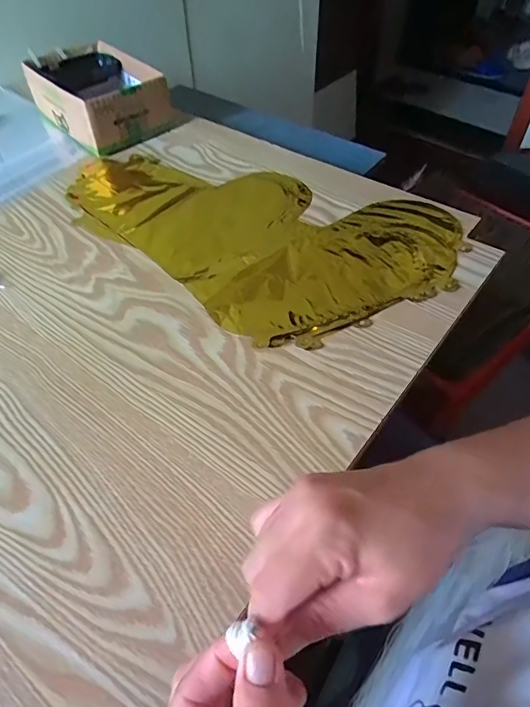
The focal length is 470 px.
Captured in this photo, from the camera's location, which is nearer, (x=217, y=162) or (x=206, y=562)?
(x=206, y=562)

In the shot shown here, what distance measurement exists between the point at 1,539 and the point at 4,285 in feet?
0.883

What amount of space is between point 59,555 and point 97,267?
0.293m

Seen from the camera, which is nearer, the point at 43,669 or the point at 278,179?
the point at 43,669

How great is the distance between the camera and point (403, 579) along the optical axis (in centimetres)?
20.7

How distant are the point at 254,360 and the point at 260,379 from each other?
0.070 ft

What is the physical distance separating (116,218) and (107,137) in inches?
6.10

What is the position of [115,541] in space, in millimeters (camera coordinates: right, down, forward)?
(-99, 124, 312)

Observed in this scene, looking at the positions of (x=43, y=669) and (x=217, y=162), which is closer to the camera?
(x=43, y=669)

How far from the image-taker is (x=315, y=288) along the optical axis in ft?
1.469

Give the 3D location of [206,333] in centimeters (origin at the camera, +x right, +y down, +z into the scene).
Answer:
(-5.3, -1.8, 42.6)

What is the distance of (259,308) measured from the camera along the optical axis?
44.0 cm

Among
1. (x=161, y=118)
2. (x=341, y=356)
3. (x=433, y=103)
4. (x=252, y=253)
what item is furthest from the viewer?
(x=433, y=103)

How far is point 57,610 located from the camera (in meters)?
0.288

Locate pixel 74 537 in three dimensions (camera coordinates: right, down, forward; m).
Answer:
(-0.127, 0.123, 0.315)

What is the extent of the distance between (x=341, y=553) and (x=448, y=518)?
0.056 metres

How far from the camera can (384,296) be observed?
17.44 inches

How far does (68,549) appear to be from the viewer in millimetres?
309

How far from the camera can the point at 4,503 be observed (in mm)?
332

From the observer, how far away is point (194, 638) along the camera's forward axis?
273 millimetres

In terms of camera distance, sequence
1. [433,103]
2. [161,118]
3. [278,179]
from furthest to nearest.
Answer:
[433,103] → [161,118] → [278,179]

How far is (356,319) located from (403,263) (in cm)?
9.1

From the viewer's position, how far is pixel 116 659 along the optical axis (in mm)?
269
